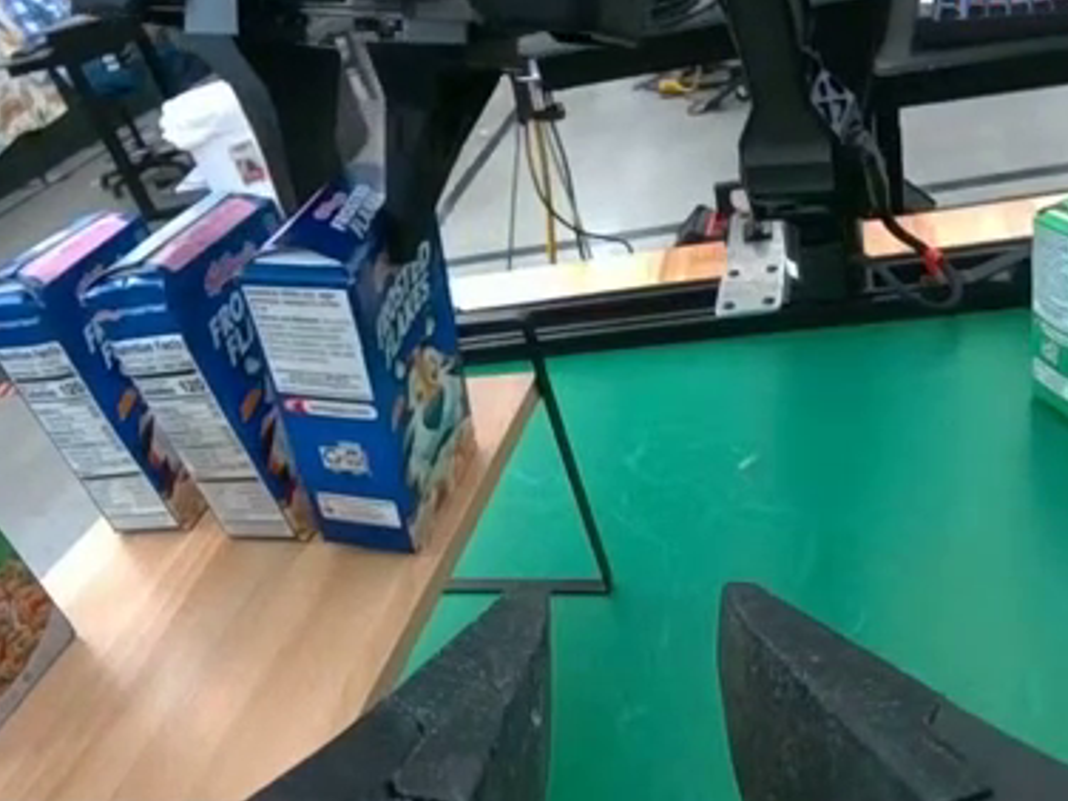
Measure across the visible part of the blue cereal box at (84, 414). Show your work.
Real size ~ 12.2 cm
Opposite edges: (47, 239), (106, 517)
Size in pixels = sqrt((106 - 47)**2 + (517 - 239)**2) = 284 px
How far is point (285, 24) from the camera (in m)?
0.304
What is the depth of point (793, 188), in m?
0.612
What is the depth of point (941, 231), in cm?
73.7
